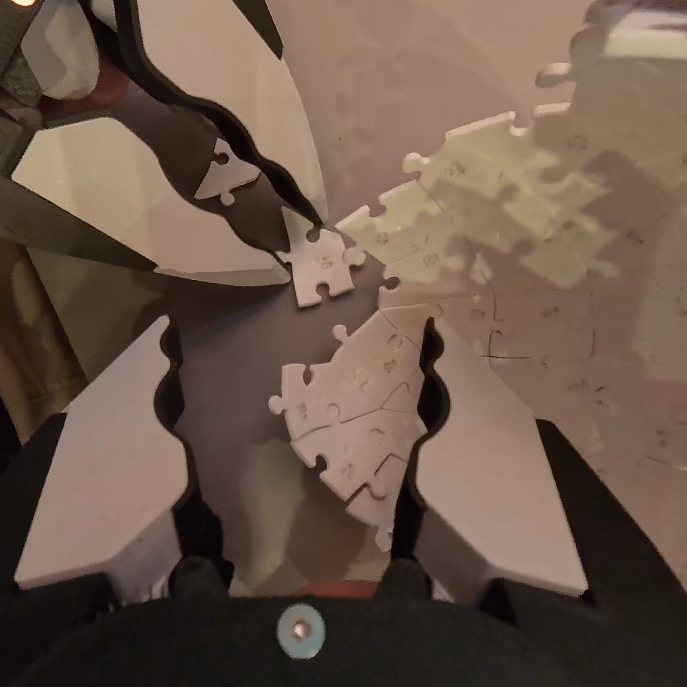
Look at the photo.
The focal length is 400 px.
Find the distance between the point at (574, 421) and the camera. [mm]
135 millimetres
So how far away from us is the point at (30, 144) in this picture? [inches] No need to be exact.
3 inches
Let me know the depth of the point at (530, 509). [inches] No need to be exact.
3 inches
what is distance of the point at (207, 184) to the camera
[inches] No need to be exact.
7 inches
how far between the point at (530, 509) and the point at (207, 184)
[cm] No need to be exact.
16 centimetres
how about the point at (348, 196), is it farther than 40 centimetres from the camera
no
